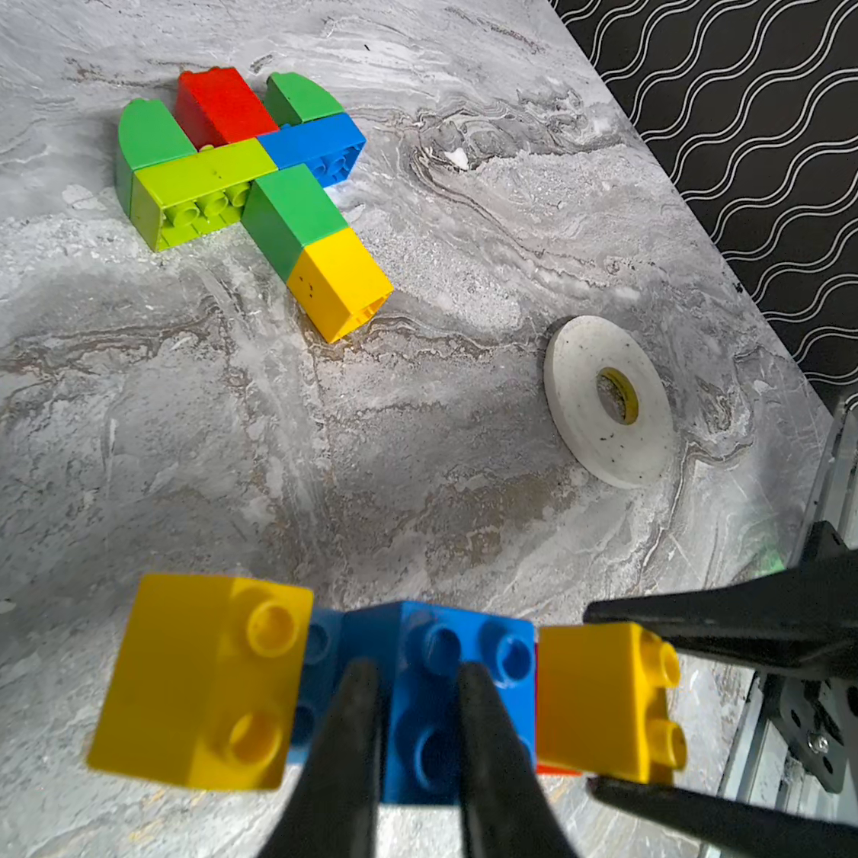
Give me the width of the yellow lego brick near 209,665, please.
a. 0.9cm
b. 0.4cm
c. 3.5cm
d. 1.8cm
c

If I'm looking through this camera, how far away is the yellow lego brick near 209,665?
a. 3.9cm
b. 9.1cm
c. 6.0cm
b

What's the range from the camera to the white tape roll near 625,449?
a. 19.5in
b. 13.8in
b

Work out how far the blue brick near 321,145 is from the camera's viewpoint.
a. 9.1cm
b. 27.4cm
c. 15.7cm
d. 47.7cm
b

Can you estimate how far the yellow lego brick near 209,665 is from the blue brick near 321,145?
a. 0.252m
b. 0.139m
a

